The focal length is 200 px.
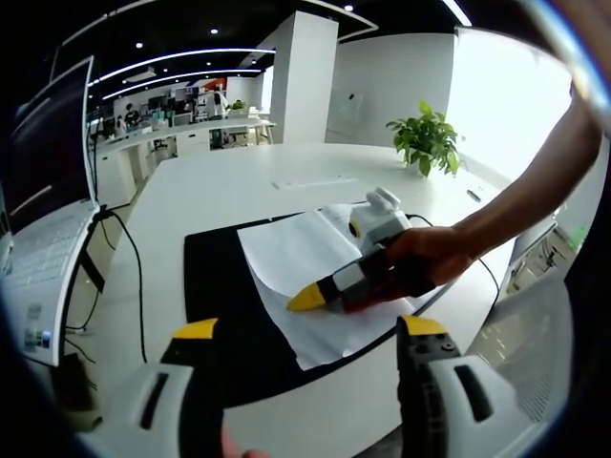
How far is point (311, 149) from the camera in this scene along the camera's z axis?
1021mm

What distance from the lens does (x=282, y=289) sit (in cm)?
27.5

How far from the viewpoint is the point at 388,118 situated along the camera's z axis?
8.107 ft

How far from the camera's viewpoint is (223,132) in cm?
363.8

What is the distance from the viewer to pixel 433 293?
27.6cm

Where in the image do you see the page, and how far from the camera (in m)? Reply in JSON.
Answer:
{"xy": [295, 252], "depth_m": 0.341}

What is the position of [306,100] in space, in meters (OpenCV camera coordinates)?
(-0.027, -1.858, 2.497)

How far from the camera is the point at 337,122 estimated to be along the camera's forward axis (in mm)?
3301

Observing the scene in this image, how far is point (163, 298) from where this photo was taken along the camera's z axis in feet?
0.750

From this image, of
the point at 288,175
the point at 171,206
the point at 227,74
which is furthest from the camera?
the point at 227,74

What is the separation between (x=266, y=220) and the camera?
16.44 inches

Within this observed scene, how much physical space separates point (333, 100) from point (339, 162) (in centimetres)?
314.6

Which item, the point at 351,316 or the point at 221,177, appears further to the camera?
the point at 221,177

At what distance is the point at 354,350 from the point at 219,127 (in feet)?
8.000

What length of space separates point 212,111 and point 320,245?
14.921 ft

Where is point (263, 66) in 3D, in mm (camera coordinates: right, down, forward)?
(-1531, -5556, 5092)

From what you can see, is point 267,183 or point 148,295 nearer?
point 148,295

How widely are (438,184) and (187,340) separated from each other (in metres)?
1.038
